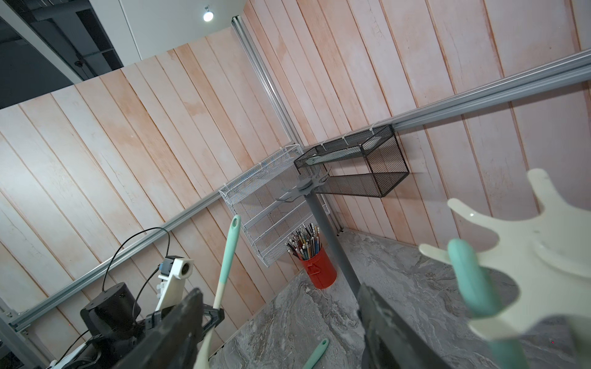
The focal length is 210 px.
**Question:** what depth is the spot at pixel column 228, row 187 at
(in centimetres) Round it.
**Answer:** 75 cm

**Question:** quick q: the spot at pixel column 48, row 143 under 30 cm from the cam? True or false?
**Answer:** false

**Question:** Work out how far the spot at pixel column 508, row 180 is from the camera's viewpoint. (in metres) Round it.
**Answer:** 0.41 m

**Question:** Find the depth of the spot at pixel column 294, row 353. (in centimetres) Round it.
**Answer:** 56 cm

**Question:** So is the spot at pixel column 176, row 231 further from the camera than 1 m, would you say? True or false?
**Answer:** false

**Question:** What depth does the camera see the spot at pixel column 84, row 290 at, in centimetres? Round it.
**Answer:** 62 cm

